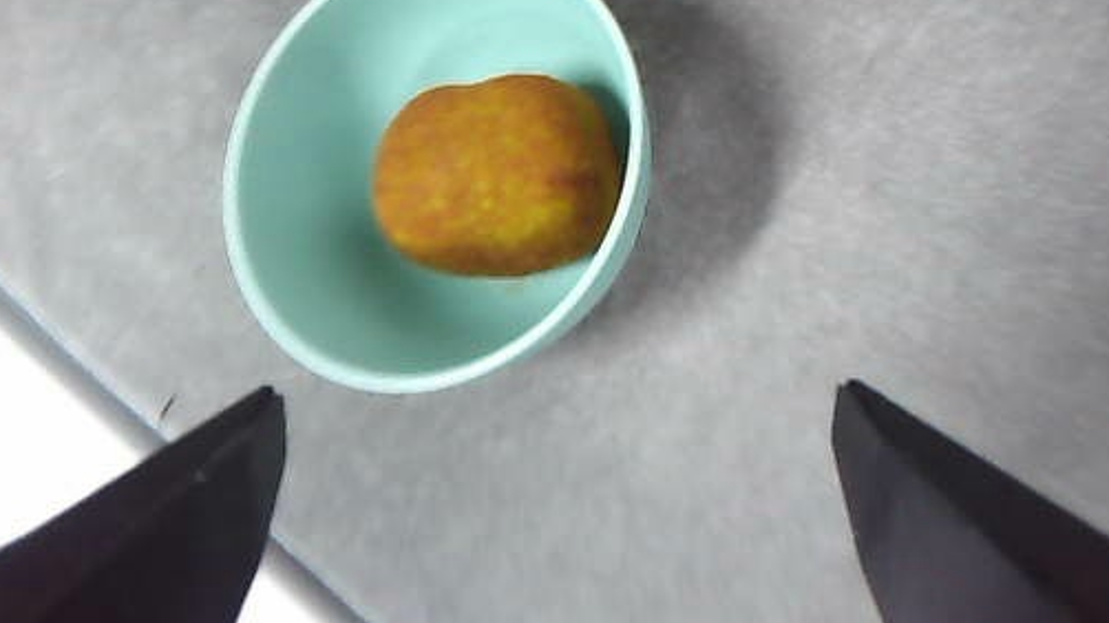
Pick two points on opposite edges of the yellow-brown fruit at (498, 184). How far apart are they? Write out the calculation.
Real size ≈ 5.3 cm
Edge pixels: (498, 78), (498, 275)
Apparent size = 275 − 78 = 197 px
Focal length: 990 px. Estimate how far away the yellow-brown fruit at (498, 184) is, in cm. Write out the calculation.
Distance = focal length × real size ÷ apparent size = 990 × 5.3 ÷ 197 = 26.6 cm
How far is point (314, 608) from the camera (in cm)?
29.6
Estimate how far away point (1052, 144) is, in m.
0.252
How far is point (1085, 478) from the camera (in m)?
0.231
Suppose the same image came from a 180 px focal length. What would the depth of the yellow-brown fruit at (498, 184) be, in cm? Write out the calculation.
Distance = focal length × real size ÷ apparent size = 180 × 5.3 ÷ 197 = 4.8 cm
